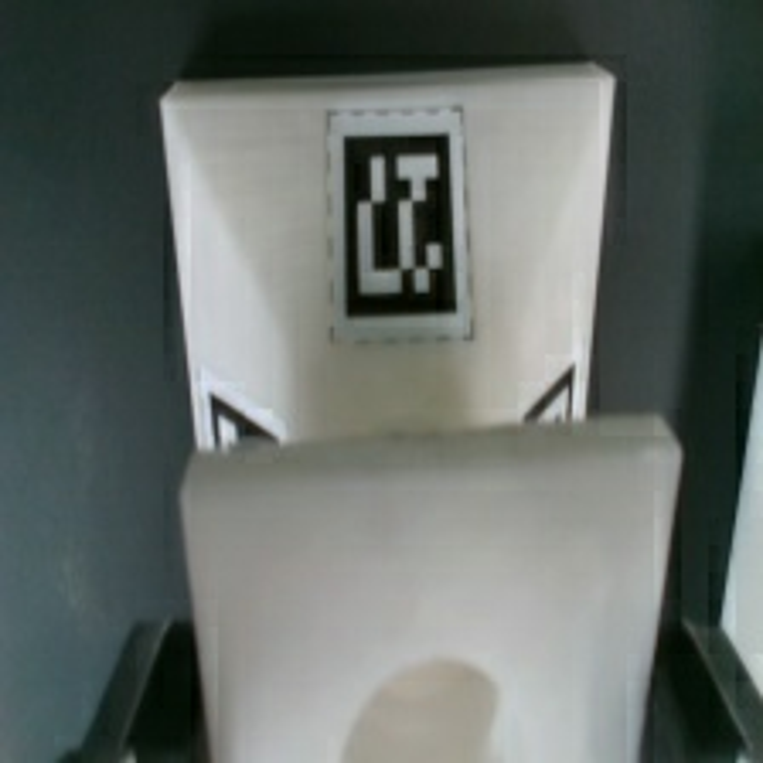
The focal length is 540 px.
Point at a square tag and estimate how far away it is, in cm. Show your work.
Position in the image: (400, 199)
Opposite edges: (331, 228), (464, 224)
Size in pixels = sqrt((464 - 331)^2 + (228 - 224)^2) = 133 px
True size ≈ 2.7 cm
Depth = focal length * true size / size in pixels = 540 * 2.7 / 133 = 11.0 cm
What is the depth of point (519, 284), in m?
0.112
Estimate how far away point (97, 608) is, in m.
0.138
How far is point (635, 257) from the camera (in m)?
0.127
